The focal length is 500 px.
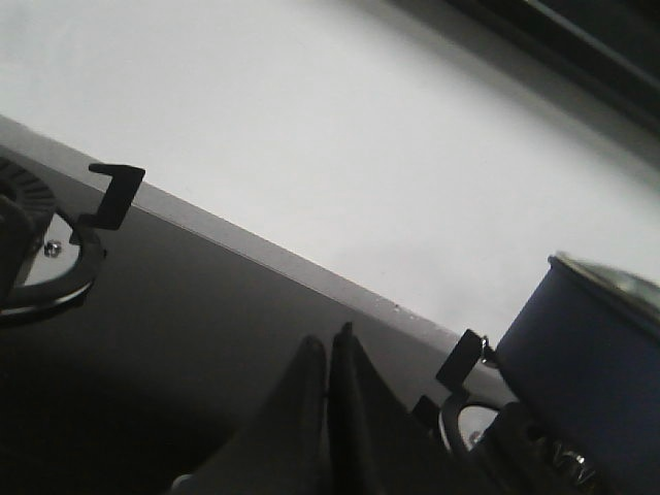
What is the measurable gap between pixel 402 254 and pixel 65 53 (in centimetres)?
40.9

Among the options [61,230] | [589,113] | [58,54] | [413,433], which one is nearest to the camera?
[413,433]

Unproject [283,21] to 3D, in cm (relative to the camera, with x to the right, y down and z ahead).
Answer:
(-4.8, -20.3, 50.6)

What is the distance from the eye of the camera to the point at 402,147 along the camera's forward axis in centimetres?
55.8

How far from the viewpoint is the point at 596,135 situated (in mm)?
580

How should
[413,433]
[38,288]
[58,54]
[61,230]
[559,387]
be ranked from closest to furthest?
[413,433], [38,288], [559,387], [61,230], [58,54]

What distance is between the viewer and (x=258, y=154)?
0.54 meters

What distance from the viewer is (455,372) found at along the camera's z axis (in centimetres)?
40.8

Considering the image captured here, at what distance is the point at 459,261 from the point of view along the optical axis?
608 mm

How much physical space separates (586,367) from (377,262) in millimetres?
317

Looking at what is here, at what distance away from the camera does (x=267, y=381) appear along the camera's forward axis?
0.31 metres

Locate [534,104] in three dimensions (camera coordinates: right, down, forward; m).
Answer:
(0.225, -0.132, 0.561)

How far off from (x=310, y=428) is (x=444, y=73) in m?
0.52

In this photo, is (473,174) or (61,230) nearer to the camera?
(61,230)

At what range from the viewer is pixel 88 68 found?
19.65 inches

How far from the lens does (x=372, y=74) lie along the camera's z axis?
53.1cm

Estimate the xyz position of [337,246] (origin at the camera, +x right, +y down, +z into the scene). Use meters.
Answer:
(0.008, 0.026, 0.583)

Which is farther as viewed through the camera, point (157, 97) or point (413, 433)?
point (157, 97)

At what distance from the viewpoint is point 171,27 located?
0.50 meters

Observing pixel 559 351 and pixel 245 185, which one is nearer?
pixel 559 351

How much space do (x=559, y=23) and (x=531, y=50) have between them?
4.9cm

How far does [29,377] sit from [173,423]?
65 millimetres

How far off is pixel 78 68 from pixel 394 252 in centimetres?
38.2
